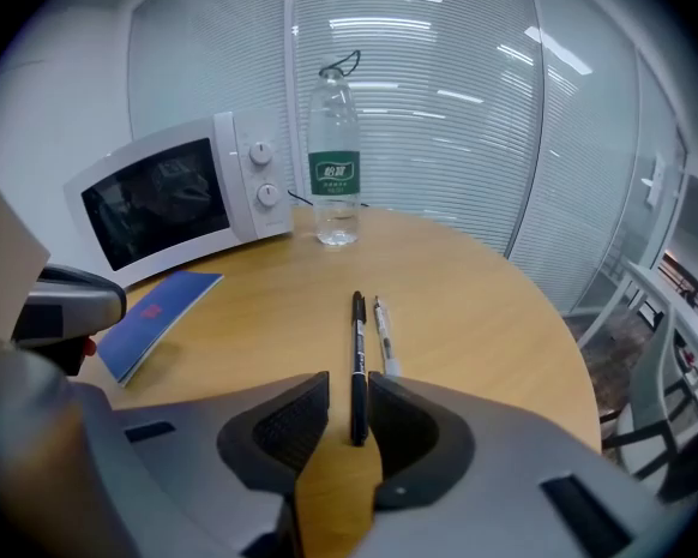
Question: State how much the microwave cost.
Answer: I can't tell from the photo.

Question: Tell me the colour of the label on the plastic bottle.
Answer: The label on the bottle is green.

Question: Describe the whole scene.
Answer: A gripper reaches over a round wooden table where a black marker and a slimmer pen lie side by side. A white microwave, a tall plastic bottle and a blue booklet are also on the table. Behind it are glass partitions with blinds, and a chair stands off to the right.

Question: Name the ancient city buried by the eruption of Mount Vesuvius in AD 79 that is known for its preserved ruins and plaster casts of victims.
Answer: Pompeii

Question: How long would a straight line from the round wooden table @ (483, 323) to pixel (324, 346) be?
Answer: about 0.173 m

